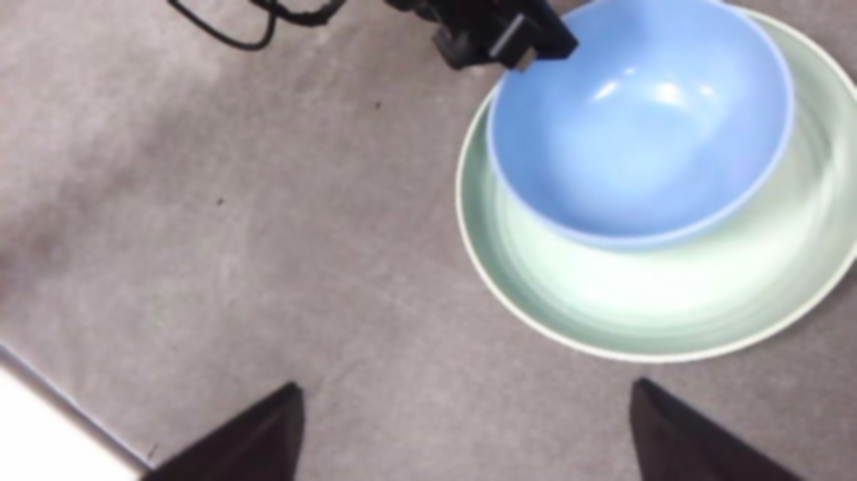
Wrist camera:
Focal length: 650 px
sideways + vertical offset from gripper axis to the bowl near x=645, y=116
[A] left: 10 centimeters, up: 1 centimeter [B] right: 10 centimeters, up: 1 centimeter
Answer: B
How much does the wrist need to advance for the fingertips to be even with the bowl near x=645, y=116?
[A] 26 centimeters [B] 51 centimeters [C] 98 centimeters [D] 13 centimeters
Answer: A
